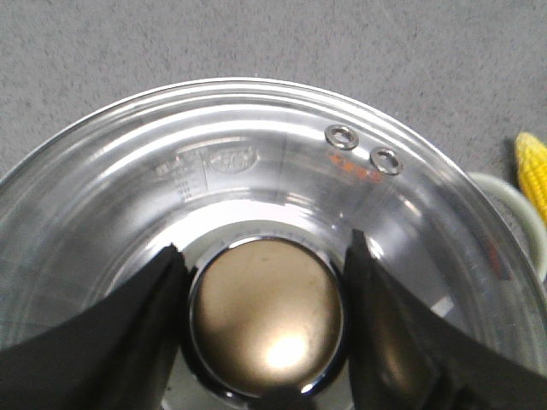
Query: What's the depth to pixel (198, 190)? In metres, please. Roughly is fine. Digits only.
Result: 0.22
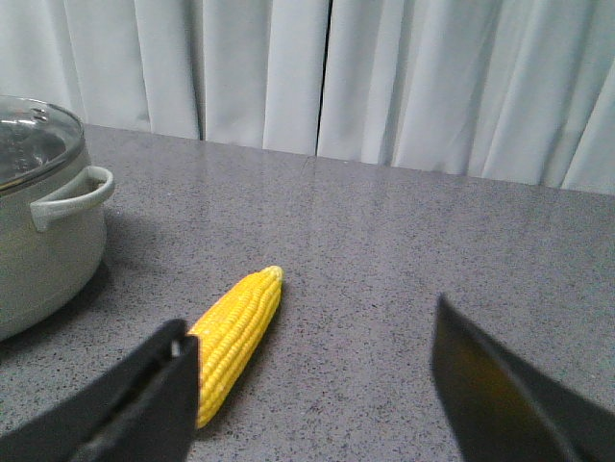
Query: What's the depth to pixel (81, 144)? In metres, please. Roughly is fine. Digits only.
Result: 0.40
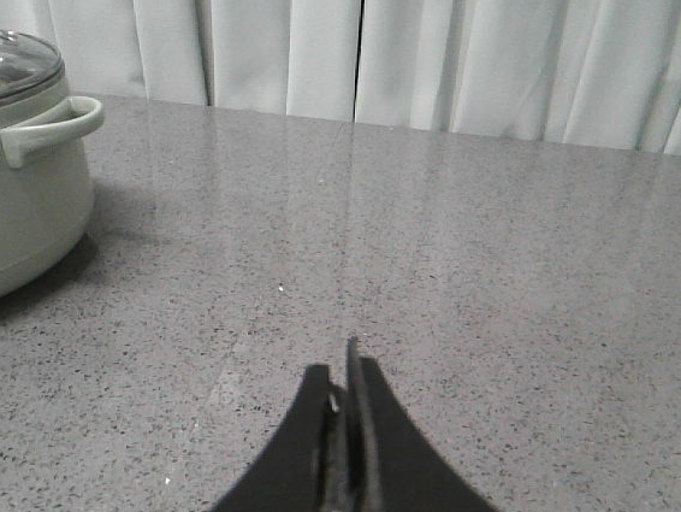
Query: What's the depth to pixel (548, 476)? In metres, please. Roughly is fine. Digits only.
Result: 0.30
